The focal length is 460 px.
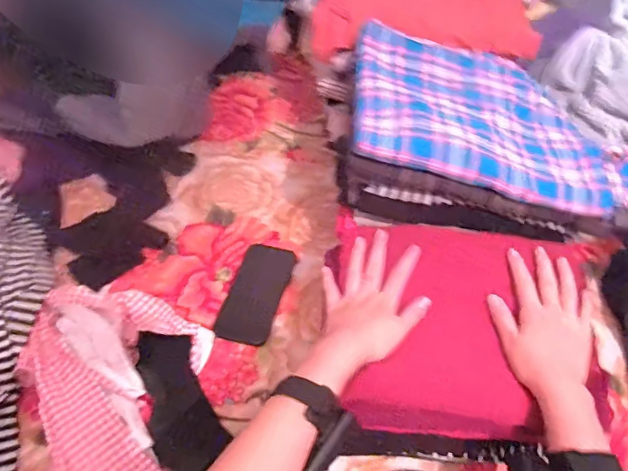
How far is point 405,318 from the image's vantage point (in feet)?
1.614

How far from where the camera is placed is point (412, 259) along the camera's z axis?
53.6cm

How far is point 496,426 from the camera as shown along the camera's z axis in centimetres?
43.2

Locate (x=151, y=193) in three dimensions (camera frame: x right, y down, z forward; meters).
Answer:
(-0.263, -0.063, 0.808)

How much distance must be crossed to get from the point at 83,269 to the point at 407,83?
0.563m

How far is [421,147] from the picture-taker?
523mm

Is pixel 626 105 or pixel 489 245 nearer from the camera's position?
pixel 489 245

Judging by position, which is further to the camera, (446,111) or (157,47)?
(157,47)

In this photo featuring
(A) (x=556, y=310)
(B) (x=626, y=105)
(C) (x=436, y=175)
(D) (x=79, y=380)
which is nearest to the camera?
(A) (x=556, y=310)

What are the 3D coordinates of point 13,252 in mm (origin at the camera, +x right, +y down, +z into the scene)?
(-427, 30, 715)

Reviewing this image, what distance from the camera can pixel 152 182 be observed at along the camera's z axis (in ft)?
2.627

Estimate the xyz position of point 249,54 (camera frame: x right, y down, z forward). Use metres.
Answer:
(-0.120, -0.351, 0.983)

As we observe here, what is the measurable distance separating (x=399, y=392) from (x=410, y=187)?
0.239 metres

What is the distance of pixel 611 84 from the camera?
0.672 meters

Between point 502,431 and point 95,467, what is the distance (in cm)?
47.3

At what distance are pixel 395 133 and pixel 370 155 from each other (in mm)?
44

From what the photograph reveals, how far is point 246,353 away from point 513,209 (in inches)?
15.53

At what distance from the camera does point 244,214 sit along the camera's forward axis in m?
0.804

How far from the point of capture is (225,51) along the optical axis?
946 millimetres

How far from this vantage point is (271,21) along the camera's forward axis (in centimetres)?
96.8

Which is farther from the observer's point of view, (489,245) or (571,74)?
(571,74)

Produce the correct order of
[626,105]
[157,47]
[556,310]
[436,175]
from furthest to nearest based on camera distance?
[157,47] > [626,105] > [436,175] > [556,310]

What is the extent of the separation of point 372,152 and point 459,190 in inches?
4.67
